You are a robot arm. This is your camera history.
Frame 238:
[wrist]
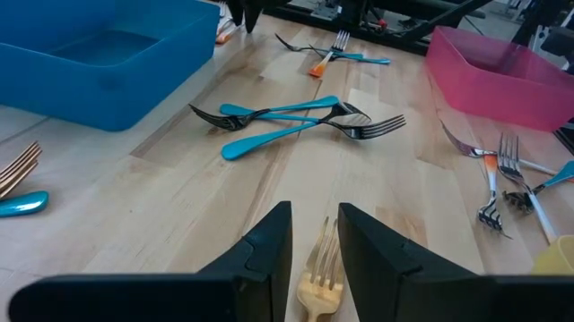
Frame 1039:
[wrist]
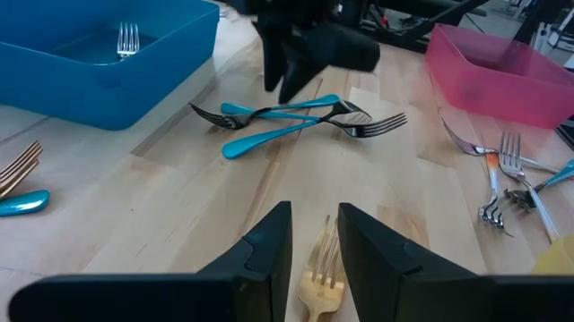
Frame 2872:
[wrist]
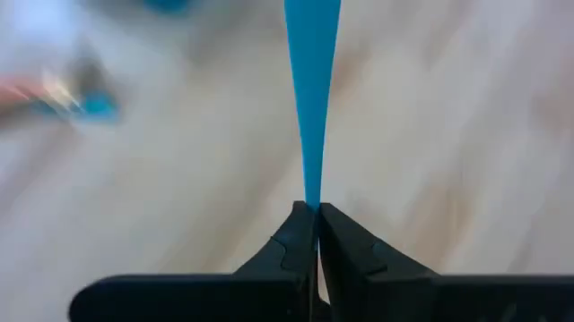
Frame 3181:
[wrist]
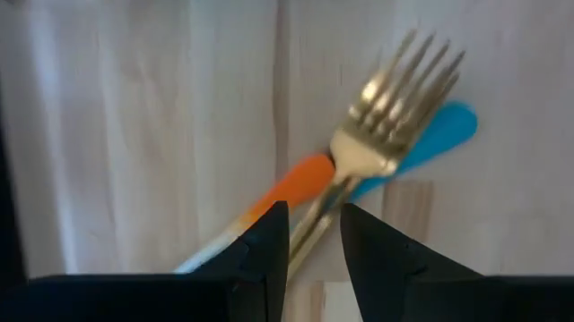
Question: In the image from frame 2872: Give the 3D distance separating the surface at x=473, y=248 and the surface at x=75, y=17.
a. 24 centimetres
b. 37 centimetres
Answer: b. 37 centimetres

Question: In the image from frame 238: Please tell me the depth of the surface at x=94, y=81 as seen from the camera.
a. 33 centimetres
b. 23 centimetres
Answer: b. 23 centimetres

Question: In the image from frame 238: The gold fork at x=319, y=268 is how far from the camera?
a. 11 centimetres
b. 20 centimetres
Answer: b. 20 centimetres

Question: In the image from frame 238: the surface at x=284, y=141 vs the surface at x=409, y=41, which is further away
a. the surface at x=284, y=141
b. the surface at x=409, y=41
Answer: b. the surface at x=409, y=41

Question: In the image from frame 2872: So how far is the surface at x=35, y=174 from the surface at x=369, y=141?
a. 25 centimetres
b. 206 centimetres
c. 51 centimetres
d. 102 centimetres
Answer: a. 25 centimetres

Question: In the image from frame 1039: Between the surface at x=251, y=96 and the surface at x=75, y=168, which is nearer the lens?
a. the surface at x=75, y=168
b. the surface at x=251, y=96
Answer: a. the surface at x=75, y=168

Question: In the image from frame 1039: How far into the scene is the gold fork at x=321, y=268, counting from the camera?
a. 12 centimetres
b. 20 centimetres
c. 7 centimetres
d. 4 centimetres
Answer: b. 20 centimetres

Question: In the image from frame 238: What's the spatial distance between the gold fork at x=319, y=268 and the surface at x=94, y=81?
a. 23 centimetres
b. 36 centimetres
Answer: a. 23 centimetres

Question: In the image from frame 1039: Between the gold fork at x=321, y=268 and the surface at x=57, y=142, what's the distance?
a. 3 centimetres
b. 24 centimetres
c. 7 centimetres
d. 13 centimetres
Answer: b. 24 centimetres

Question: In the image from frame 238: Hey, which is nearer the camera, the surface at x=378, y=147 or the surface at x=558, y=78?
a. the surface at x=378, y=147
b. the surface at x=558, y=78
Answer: a. the surface at x=378, y=147

